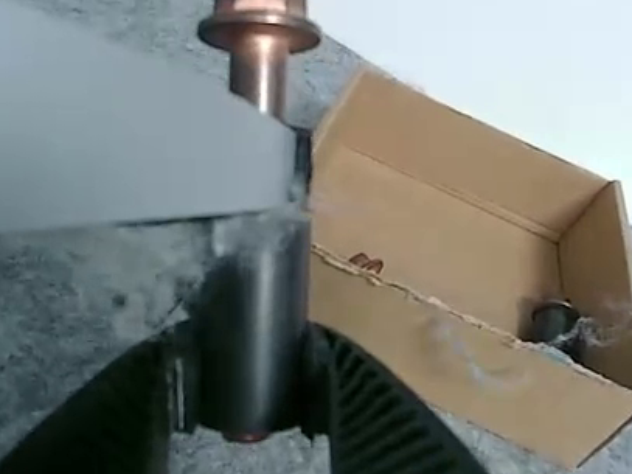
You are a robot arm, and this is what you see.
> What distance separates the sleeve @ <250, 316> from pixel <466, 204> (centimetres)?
~29.1 centimetres.
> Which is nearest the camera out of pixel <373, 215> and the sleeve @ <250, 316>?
The sleeve @ <250, 316>.
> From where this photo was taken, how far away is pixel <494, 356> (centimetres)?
~25.6 centimetres.
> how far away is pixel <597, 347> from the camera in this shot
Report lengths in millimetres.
~301 millimetres.
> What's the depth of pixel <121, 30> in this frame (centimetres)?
~41.0 centimetres.
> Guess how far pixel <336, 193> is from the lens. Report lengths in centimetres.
~35.9 centimetres.
